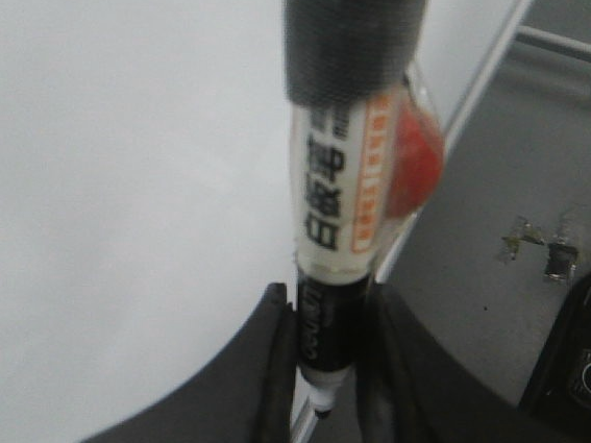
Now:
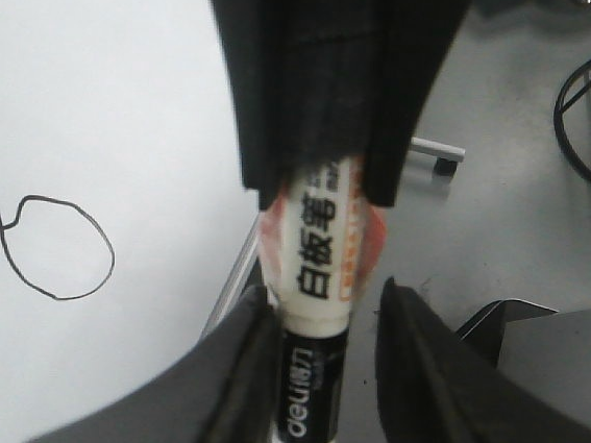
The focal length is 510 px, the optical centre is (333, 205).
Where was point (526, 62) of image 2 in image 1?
out of view
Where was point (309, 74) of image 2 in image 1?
moved
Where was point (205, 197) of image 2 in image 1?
hidden
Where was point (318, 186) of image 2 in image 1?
moved
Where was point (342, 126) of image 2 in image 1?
moved
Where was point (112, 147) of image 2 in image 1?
hidden
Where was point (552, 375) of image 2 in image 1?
out of view
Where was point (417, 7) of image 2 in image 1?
moved
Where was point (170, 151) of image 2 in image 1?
hidden
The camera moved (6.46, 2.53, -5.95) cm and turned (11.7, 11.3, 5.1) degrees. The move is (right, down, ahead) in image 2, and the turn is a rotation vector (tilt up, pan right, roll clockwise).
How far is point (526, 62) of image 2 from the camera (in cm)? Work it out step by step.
Match in image 1: out of view, so can't triangulate
Estimated depth ≈ 153.2 cm
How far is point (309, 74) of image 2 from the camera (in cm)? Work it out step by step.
Match in image 1: it moved, so can't triangulate
Estimated depth ≈ 8.0 cm
